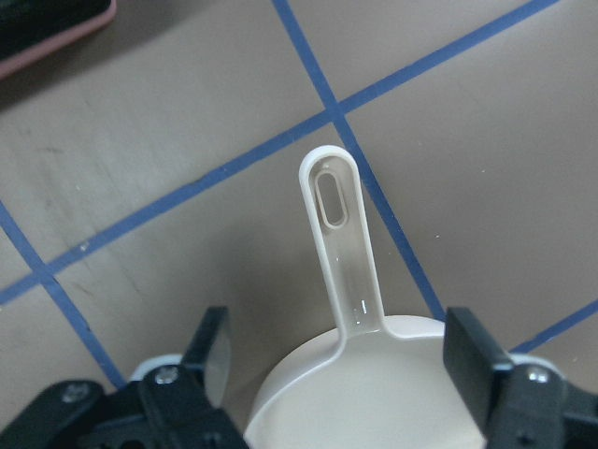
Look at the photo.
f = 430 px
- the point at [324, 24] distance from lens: 306 mm.
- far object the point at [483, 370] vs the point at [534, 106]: The point at [534, 106].
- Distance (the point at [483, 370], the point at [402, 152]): 225 mm.
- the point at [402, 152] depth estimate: 318 mm.
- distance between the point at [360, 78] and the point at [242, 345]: 212 mm.
